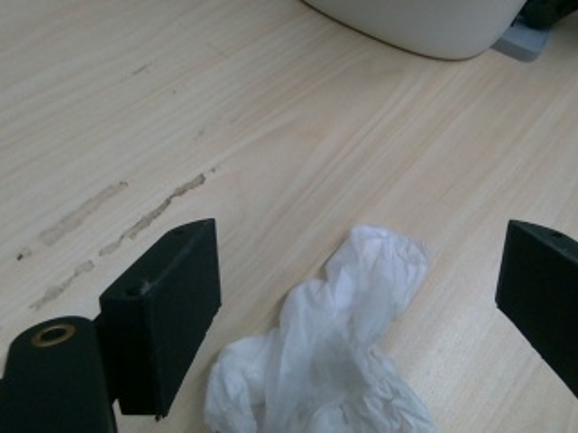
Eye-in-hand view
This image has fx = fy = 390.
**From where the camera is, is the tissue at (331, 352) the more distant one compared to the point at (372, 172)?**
no

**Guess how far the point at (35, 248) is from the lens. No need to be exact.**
18 centimetres

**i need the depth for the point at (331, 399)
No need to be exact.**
15 centimetres

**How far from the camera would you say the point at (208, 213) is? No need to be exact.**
20 centimetres

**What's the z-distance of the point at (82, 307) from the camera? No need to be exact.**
17 centimetres

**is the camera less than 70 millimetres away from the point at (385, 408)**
no

